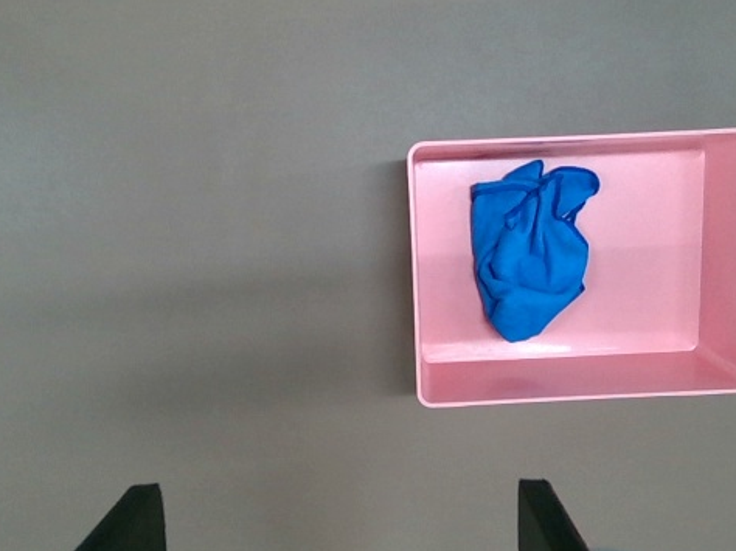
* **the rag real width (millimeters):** 115
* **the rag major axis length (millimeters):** 187
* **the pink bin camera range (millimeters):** 564
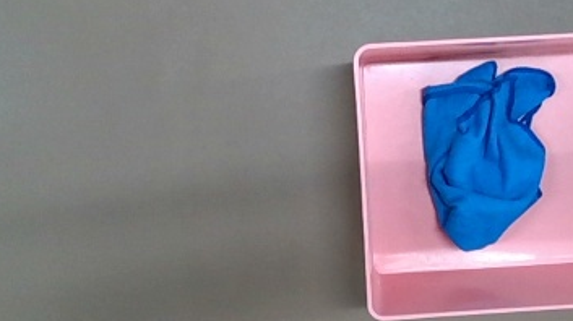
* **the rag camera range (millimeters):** 604
